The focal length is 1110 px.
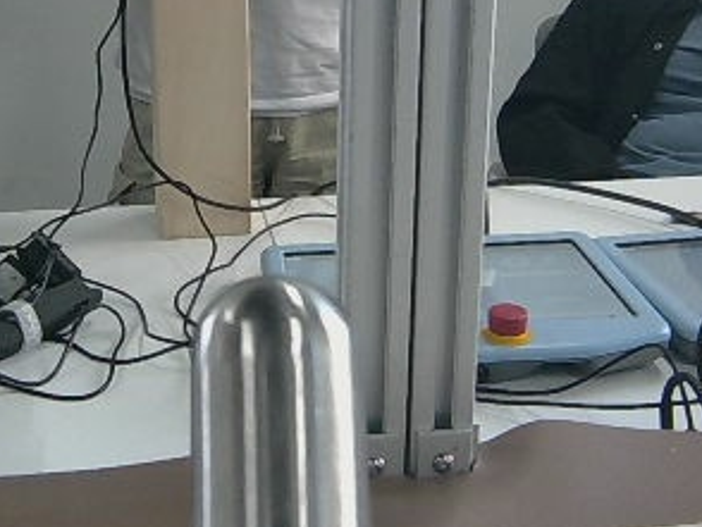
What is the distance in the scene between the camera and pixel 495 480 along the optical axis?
546 millimetres

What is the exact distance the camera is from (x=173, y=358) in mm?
885

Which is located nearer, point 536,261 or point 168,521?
point 168,521

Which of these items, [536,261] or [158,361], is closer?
[158,361]

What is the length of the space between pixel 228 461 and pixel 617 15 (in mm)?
1691

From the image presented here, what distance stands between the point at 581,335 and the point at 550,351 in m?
0.038

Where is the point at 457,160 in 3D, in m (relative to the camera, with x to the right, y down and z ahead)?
(0.046, -0.045, 0.493)

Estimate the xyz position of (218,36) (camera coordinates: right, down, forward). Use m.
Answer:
(-0.127, -0.219, 1.057)

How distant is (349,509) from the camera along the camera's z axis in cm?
13.6

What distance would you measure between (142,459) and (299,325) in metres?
0.642

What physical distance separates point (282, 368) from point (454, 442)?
0.418 metres

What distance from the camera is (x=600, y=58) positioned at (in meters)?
1.717

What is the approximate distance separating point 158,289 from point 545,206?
0.453m

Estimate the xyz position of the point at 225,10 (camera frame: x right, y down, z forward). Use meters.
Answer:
(-0.119, -0.243, 1.049)

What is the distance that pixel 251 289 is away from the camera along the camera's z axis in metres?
0.140

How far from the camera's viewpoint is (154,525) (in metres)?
0.504

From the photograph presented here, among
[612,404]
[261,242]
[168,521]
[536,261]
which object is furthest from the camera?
[261,242]

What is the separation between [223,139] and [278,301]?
975mm

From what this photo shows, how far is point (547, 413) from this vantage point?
2.658 feet

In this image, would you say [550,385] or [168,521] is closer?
[168,521]

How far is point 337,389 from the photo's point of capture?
0.451 ft

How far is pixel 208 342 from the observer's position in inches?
5.49

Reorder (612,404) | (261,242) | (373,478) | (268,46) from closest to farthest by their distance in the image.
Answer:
(373,478)
(612,404)
(261,242)
(268,46)
